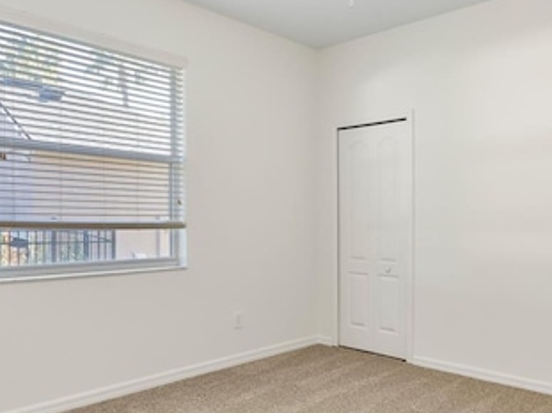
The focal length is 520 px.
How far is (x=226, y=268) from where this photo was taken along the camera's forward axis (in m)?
4.04

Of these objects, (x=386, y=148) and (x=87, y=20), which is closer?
(x=87, y=20)

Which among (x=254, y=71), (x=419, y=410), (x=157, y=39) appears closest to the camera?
(x=419, y=410)

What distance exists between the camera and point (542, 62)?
11.3 ft

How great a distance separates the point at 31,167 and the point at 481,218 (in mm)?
2964

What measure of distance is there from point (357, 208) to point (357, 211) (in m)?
0.03

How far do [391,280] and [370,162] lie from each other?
39.9 inches

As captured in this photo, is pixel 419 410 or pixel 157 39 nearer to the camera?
pixel 419 410

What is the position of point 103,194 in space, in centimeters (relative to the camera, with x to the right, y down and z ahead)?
(-109, -7, 339)

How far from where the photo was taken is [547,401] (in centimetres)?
317

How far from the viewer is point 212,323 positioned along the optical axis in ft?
12.9

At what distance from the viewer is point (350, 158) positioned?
4582 mm

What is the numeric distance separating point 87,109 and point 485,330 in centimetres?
307

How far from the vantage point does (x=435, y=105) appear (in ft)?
13.1

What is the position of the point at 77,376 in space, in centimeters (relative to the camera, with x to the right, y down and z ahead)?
(-120, 104, 319)

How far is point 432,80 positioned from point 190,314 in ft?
8.27

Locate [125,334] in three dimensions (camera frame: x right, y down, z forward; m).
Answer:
(-0.98, 0.84, 3.42)

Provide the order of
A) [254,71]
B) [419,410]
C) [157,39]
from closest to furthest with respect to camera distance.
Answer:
[419,410] → [157,39] → [254,71]

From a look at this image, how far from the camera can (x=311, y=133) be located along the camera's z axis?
4.79 metres

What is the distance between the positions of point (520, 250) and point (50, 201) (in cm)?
304

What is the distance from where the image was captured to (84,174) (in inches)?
130

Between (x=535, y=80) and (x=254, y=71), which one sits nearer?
(x=535, y=80)

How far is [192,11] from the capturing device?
3.86m
